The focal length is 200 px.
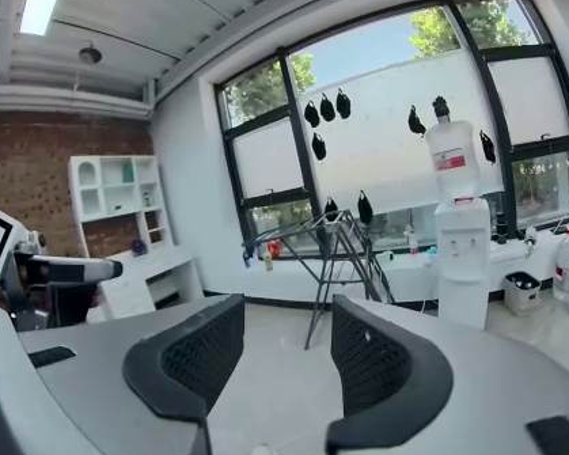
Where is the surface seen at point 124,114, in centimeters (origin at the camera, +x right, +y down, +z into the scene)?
(-204.2, -136.1, 196.1)

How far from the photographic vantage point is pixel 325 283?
1.24 metres

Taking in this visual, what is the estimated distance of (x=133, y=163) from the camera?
6.573 feet

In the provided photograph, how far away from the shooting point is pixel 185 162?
2227 mm

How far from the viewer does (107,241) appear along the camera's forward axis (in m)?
1.98

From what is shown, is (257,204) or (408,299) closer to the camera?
(408,299)

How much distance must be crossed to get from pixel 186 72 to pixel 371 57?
1.97 metres

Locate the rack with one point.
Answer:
(342, 254)

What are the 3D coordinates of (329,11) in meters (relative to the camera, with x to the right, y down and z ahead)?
(0.386, -1.800, 1.158)

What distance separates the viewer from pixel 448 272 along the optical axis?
3.315 feet

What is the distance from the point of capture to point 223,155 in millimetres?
2187

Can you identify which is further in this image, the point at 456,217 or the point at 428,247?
the point at 428,247

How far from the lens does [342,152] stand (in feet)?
5.67

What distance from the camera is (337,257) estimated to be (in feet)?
6.38

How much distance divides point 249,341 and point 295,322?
0.42m

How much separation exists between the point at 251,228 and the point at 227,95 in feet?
5.42

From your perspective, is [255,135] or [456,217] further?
[255,135]

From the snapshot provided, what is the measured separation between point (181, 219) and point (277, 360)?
2.01 meters
